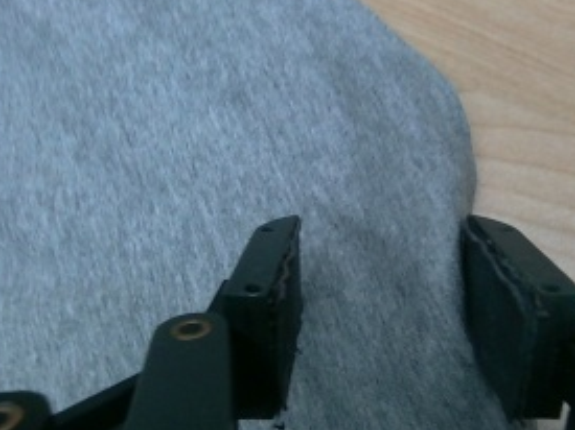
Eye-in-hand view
The segment joining the surface at column 318, row 395 and the grey knit at column 113, row 130 has a length of 92 mm.
The range from the camera to the grey knit at column 113, row 130 is 135 mm.
The surface at column 475, row 76 sits 128 mm from the camera.
Out of the surface at column 49, row 205 and the surface at column 203, row 324, closest to the camera is the surface at column 203, row 324.
